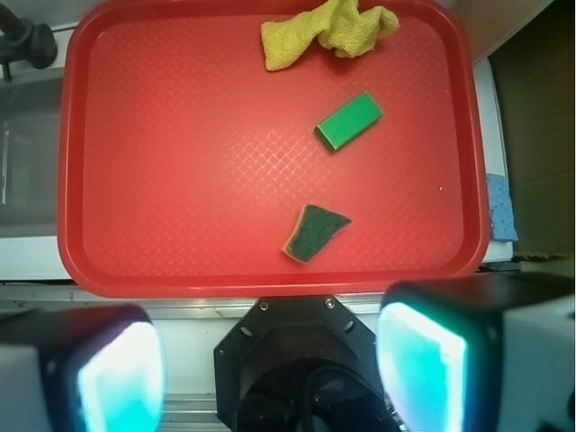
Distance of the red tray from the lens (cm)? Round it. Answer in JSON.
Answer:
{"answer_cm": 29}
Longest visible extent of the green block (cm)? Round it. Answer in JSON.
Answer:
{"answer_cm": 6}
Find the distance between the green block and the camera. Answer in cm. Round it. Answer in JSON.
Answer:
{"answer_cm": 28}
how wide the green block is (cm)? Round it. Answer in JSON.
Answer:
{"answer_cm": 3}
